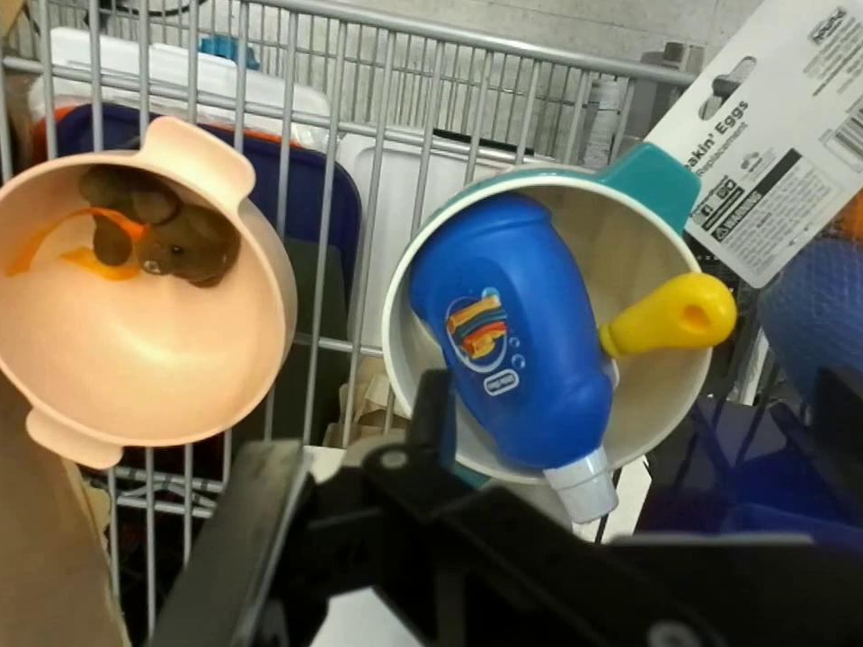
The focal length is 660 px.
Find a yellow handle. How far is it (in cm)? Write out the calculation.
Pixel: (671, 314)
Edge pixels: (612, 320), (735, 307)
Apparent size = √((735 - 612)² + (320 - 307)²) = 124 px
True size ≈ 4.7 cm
Depth = focal length × true size / apparent size = 660 × 4.7 / 124 = 25.0 cm
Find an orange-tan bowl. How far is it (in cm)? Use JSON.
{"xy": [152, 359], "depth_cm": 30.6}
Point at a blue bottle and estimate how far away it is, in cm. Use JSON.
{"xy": [520, 333], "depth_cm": 23.9}
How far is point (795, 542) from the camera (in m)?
0.10
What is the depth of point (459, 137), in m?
0.71
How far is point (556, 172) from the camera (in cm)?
23.1
